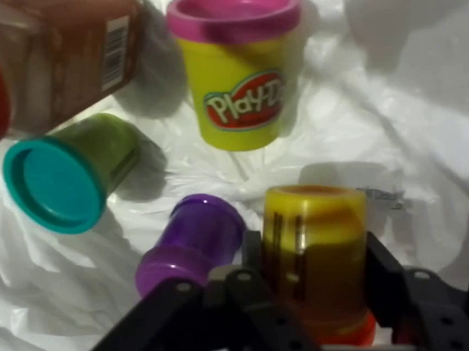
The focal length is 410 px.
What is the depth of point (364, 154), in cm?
18.9
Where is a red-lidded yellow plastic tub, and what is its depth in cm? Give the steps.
Location: (313, 232)
Endpoints: (266, 269), (364, 263)
Size in the image = √((364 − 266)² + (269 − 263)²) = 98 px
Real size ≈ 3.4 cm
Depth = focal length × real size / size in the image = 410 × 3.4 / 98 = 14.2 cm
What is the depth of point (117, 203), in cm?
25.4
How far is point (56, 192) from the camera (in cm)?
19.5
